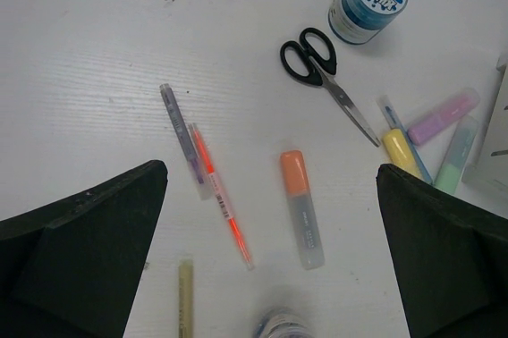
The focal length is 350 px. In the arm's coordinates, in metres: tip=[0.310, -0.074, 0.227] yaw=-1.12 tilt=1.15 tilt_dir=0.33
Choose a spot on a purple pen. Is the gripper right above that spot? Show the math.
Purple pen: pixel (460, 105)
Where the gripper would land: (221, 196)
Offset right in the picture: about 0.280 m
Offset up in the picture: about 0.112 m
Picture right, in the arm's axes = (cos(yaw), sin(yaw)) = (cos(-1.12), sin(-1.12)) = (0.436, -0.900)
Picture up, in the arm's axes = (-sin(yaw), cos(yaw)) = (0.900, 0.436)
Move = offset right * picture right + offset up * picture up = 0.280 * (0.436, -0.900) + 0.112 * (0.900, 0.436) = (0.223, -0.203) m
New position = tip + move = (0.310, -0.074) + (0.223, -0.203) = (0.533, -0.277) m
Length of the move = sqrt(0.223^2 + (-0.203)^2) = 0.302 m
Lined up (within 0.02 m)? 0.302 >= 0.02, so no
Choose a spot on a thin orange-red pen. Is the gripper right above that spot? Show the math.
Thin orange-red pen: pixel (213, 177)
Where the gripper would land: (221, 196)
Offset right in the picture: about -0.008 m
Offset up in the picture: about 0.017 m
Picture right, in the arm's axes = (cos(yaw), sin(yaw)) = (cos(-1.12), sin(-1.12)) = (0.436, -0.900)
Picture up, in the arm's axes = (-sin(yaw), cos(yaw)) = (0.900, 0.436)
Move = offset right * picture right + offset up * picture up = -0.008 * (0.436, -0.900) + 0.017 * (0.900, 0.436) = (0.012, 0.015) m
New position = tip + move = (0.310, -0.074) + (0.012, 0.015) = (0.322, -0.059) m
Length of the move = sqrt(0.012^2 + 0.015^2) = 0.019 m
Lined up (within 0.02 m)? 0.019 < 0.02, so yes
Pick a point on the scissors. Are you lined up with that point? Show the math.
Scissors: pixel (320, 69)
Where the gripper would land: (221, 196)
Offset right in the picture: about 0.105 m
Offset up in the picture: about 0.143 m
Picture right, in the arm's axes = (cos(yaw), sin(yaw)) = (cos(-1.12), sin(-1.12)) = (0.436, -0.900)
Picture up, in the arm's axes = (-sin(yaw), cos(yaw)) = (0.900, 0.436)
Move = offset right * picture right + offset up * picture up = 0.105 * (0.436, -0.900) + 0.143 * (0.900, 0.436) = (0.174, -0.032) m
New position = tip + move = (0.310, -0.074) + (0.174, -0.032) = (0.484, -0.106) m
Length of the move = sqrt(0.174^2 + (-0.032)^2) = 0.177 m
Lined up (within 0.02 m)? 0.177 >= 0.02, so no
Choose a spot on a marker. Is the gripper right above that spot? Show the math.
Marker: pixel (167, 94)
Where the gripper would land: (221, 196)
Offset right in the picture: about -0.058 m
Offset up in the picture: about 0.098 m
Picture right, in the arm's axes = (cos(yaw), sin(yaw)) = (cos(-1.12), sin(-1.12)) = (0.436, -0.900)
Picture up, in the arm's axes = (-sin(yaw), cos(yaw)) = (0.900, 0.436)
Move = offset right * picture right + offset up * picture up = -0.058 * (0.436, -0.900) + 0.098 * (0.900, 0.436) = (0.063, 0.095) m
New position = tip + move = (0.310, -0.074) + (0.063, 0.095) = (0.373, 0.021) m
Length of the move = sqrt(0.063^2 + 0.095^2) = 0.114 m
Lined up (within 0.02 m)? 0.114 >= 0.02, so no
